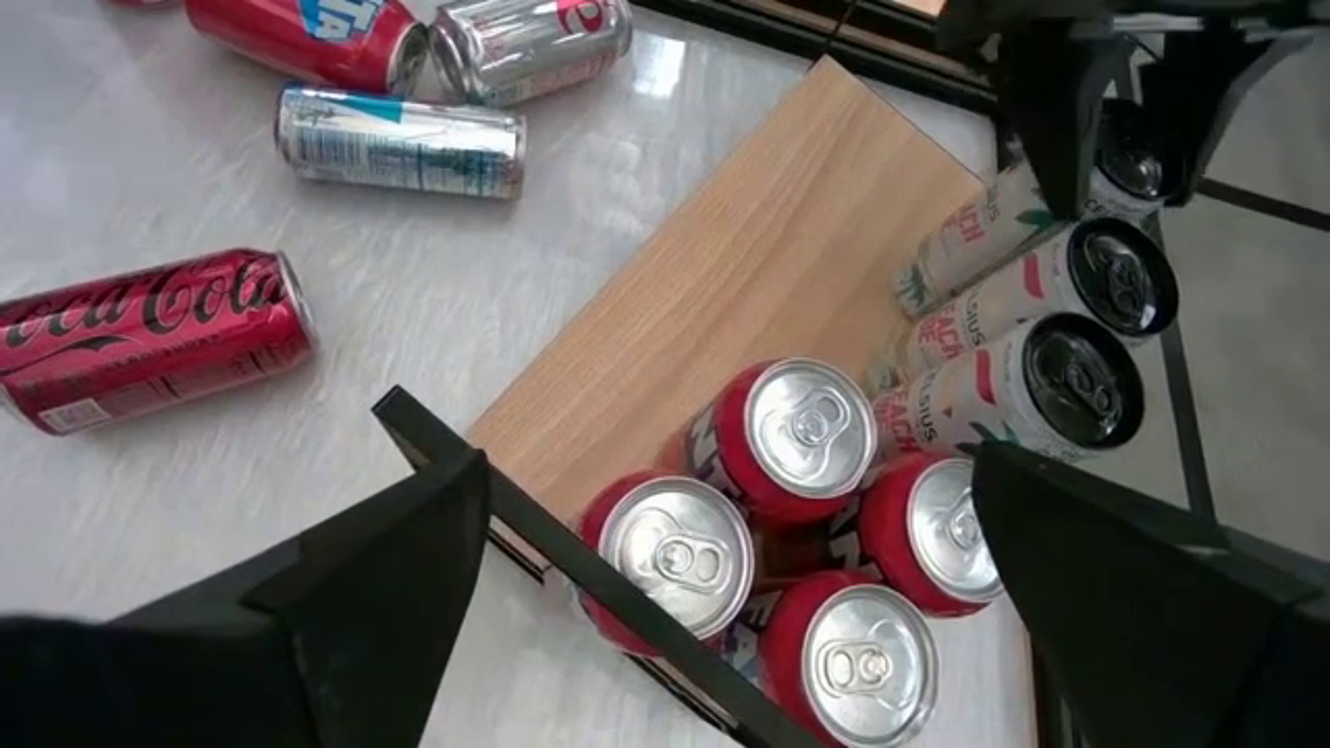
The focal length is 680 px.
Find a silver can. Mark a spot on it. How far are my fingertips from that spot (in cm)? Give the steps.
Where the fingertips would meet: at (729, 490), depth ≈ 10.9 cm
Silver can: at (358, 138), depth ≈ 37.0 cm
Forward = object depth - fingertip depth = 37.0 - 10.9 = 26.1 cm
Right of the fingertips ≈ -17.9 cm
Down from the fingertips ≈ -14.9 cm
Distance = √(forward² + right² + down²) = √(26.1² + (-17.9)² + (-14.9)²) = 35.0 cm
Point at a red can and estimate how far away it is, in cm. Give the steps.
Position in the image: (136, 341)
Edges: (134, 273), (165, 405)
Size in the image = √((165 - 134)² + (405 - 273)²) = 136 px
Actual size ≈ 6.1 cm
Depth = focal length · actual size / size in the image = 680 · 6.1 / 136 = 30.5 cm
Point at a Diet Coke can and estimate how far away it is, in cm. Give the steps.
Position in the image: (661, 526)
Edges: (611, 485), (744, 595)
Size in the image = √((744 - 611)² + (595 - 485)²) = 173 px
Actual size ≈ 5.8 cm
Depth = focal length · actual size / size in the image = 680 · 5.8 / 173 = 22.8 cm
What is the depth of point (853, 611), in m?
0.24
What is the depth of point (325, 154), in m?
0.37
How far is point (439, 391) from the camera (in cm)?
38.6
